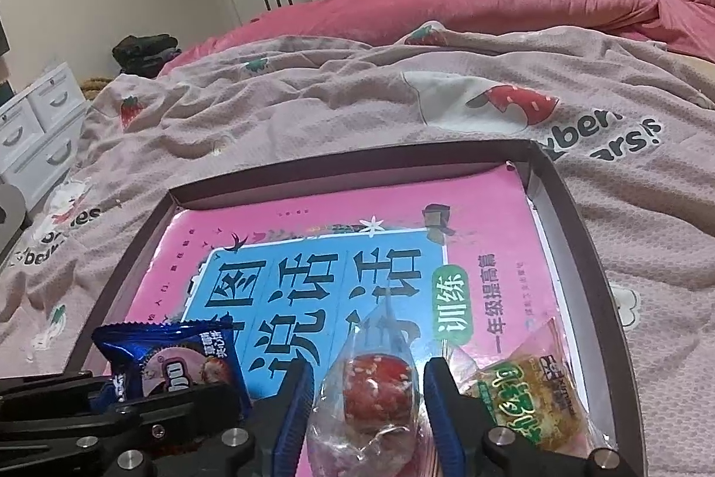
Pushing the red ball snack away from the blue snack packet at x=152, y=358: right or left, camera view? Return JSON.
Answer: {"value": "right"}
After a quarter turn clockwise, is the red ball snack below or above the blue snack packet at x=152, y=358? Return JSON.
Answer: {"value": "below"}
